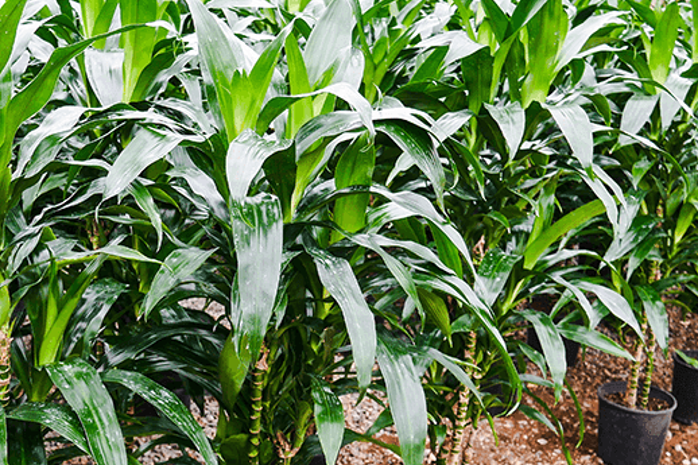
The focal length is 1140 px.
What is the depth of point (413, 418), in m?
2.058
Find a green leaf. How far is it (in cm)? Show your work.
Position in the image: (254, 278)
Edges: (239, 387), (263, 194)
Apparent span = √((263 - 239)² + (387 - 194)²) = 194 px
Physical span ≈ 32.2 cm
Depth = focal length × physical span / apparent span = 1140 × 32.2 / 194 = 189.2 cm
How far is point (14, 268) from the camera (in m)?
1.958
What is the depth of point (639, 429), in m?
3.524
